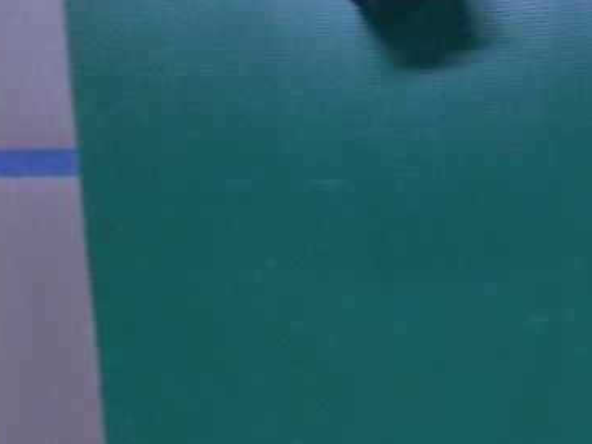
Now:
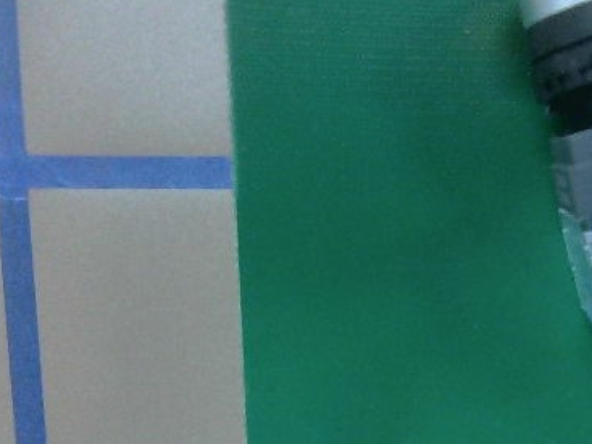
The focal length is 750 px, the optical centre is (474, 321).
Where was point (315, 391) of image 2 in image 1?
[148, 333]
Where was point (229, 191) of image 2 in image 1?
hidden
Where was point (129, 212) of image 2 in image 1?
[36, 196]
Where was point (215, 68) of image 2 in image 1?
hidden
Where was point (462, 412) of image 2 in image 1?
[268, 349]
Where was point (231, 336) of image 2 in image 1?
hidden
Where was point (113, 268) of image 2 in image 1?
[24, 245]
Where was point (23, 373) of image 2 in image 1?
out of view
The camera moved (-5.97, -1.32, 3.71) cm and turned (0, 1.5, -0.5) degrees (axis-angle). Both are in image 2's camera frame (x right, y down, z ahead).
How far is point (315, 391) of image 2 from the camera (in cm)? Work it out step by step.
In image 1: (148, 333)
Lens distortion: small
With the camera's turn undone = (148, 333) rotated by (0, -1.5, 0.5) degrees = (124, 330)
Parallax in x = 124 - 315 = -191 px
Pixels from centre = 124 - 474 = -350 px
Depth = (focal length * move right - pixels from centre * move ahead) / parallax = (750 * (-5.97) - (-350) * 3.71) / (-191) = (-4477.5 - (-1298.5)) / (-191) = -3179 / (-191) = 16.6 cm
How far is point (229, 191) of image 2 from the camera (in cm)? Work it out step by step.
In image 1: hidden, so can't triangulate
Depth by eye ≈ 23.2 cm
